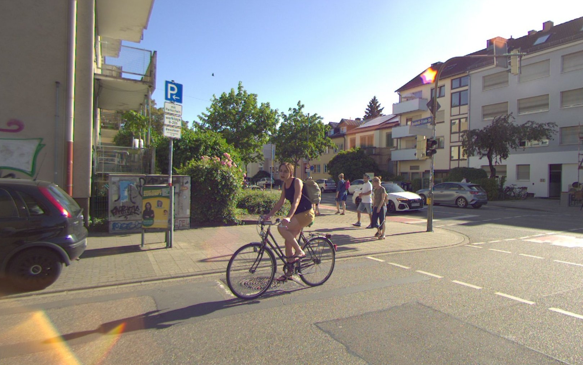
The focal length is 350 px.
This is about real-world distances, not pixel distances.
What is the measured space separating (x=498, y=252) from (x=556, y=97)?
2796 cm

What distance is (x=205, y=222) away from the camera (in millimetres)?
10408

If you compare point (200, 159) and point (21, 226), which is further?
point (200, 159)

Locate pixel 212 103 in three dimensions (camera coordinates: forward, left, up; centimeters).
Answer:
(3267, 721, 697)

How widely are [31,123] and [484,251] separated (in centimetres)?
1067

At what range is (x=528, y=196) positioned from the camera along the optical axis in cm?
2706

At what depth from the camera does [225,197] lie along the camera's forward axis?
10.5m

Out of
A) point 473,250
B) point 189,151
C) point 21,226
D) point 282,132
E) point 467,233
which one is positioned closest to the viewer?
point 21,226

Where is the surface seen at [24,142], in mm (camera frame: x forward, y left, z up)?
(8420, 6130, 873)

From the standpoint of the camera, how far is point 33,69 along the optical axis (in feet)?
27.7

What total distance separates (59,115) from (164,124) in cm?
312

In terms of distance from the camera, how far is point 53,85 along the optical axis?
865 cm

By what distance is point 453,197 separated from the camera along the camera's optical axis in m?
20.0

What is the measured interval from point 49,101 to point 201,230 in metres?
4.61

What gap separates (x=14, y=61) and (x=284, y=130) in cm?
3689

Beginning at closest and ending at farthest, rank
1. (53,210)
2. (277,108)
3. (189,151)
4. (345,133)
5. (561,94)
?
1. (53,210)
2. (189,151)
3. (561,94)
4. (277,108)
5. (345,133)

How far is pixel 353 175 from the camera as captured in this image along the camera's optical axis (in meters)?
41.4

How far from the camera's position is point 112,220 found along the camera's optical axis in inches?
356

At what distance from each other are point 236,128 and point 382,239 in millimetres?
28027

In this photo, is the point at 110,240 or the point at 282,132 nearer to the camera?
the point at 110,240

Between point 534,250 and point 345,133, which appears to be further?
point 345,133

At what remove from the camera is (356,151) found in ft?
139

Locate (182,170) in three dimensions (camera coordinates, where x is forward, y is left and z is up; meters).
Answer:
(10.32, 3.13, 0.35)
